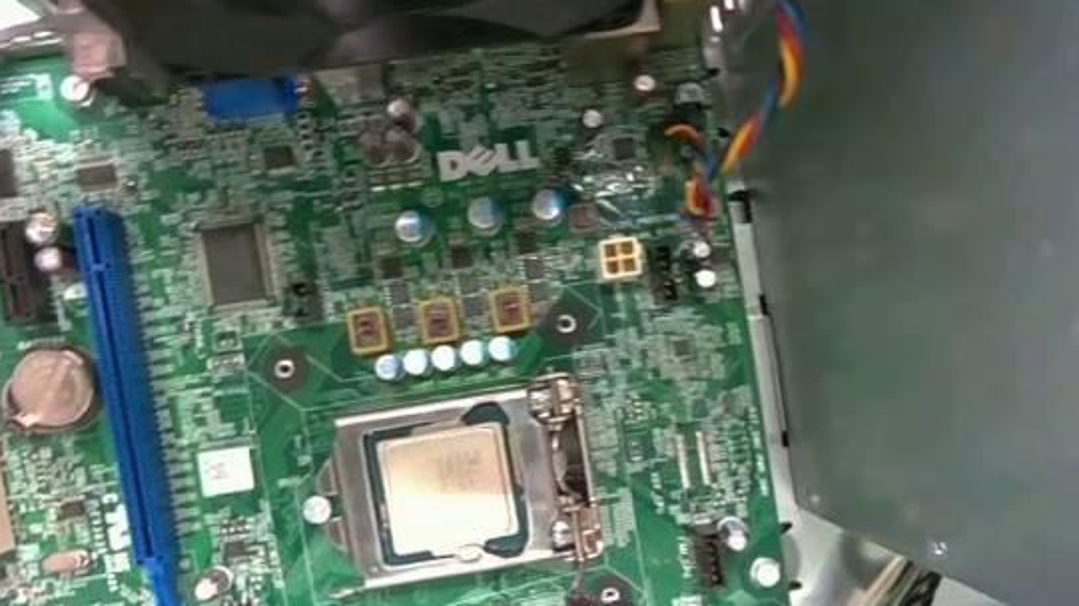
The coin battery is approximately 23 millimeters in width.
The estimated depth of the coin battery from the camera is 197 millimeters.
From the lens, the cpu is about 205 millimeters away.
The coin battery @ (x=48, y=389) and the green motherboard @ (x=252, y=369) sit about 49 millimeters from each other.
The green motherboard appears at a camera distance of 207 millimeters.
